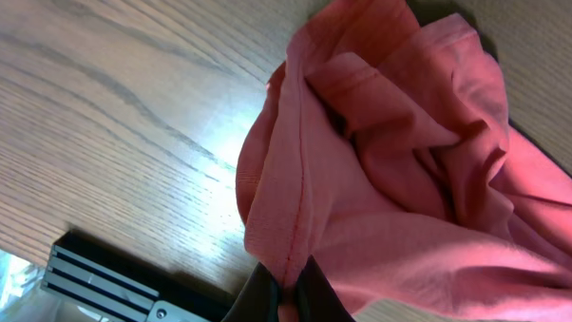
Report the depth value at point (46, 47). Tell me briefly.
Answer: Estimated at 23.5 cm.
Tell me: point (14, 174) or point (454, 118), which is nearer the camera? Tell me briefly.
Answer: Looks like point (454, 118).
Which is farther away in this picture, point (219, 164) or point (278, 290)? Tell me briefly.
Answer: I'd go with point (219, 164).
